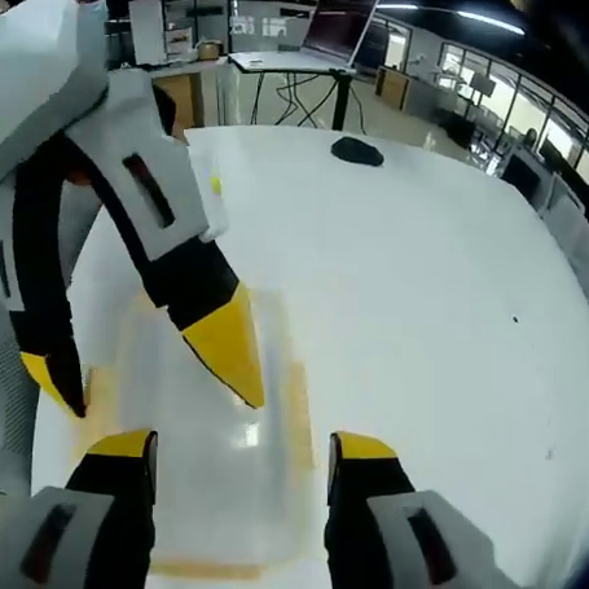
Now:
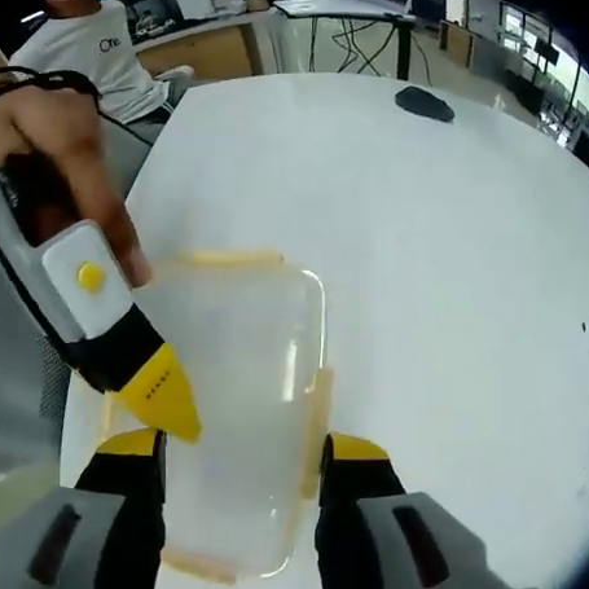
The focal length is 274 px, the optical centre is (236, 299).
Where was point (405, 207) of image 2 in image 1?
[339, 243]
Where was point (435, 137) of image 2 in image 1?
[365, 181]
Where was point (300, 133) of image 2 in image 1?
[245, 183]
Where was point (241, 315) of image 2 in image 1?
hidden
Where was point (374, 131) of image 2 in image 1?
[311, 179]
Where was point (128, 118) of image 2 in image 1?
hidden
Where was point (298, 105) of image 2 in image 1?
[243, 156]
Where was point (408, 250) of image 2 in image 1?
[343, 278]
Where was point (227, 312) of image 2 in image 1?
hidden
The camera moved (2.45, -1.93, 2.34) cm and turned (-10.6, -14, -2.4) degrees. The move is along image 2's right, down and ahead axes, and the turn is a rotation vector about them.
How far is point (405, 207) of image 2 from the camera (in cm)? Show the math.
Match in image 1: (339, 243)
Lens distortion: too large to triangulate
Depth by eye ≈ 22.3 cm
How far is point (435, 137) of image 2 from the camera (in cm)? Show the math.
Match in image 1: (365, 181)
Lens distortion: too large to triangulate
Depth by eye ≈ 25.4 cm
